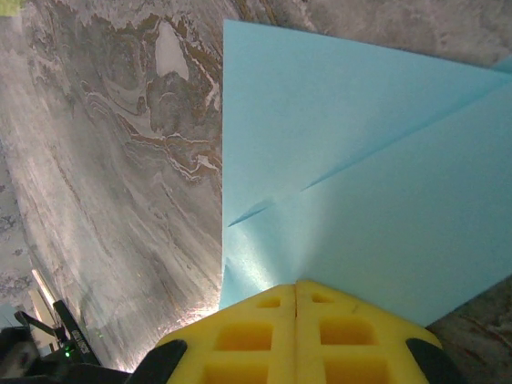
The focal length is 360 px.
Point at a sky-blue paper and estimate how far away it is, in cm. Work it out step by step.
Position in the image: (395, 178)
Edge pixels: (400, 313), (404, 52)
Apparent size = √((404 − 400)² + (313 − 52)²) = 261 px
Real size ≈ 5.1 cm
Distance from the camera = focal length × real size / apparent size = 360 × 5.1 / 261 = 7.0 cm
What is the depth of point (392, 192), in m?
0.067
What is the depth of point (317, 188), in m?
0.080
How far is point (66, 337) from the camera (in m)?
0.425
